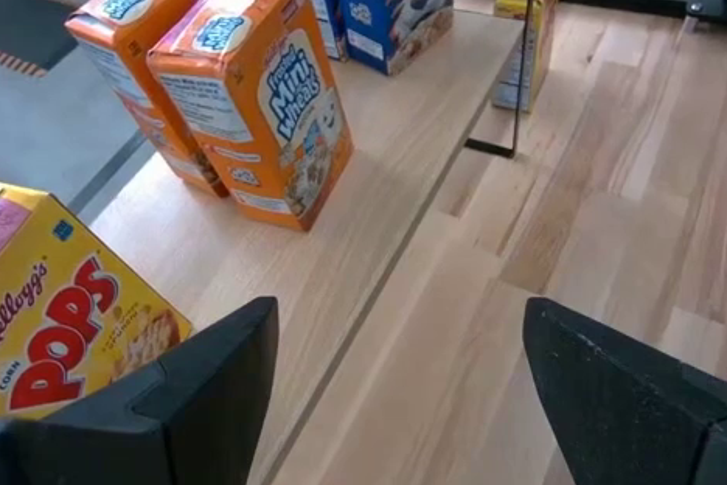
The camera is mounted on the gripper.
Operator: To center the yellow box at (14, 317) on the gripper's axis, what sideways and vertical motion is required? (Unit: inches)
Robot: Left 5.4 in / down 1.4 in
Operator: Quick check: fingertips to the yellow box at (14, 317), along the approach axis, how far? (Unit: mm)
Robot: 62 mm
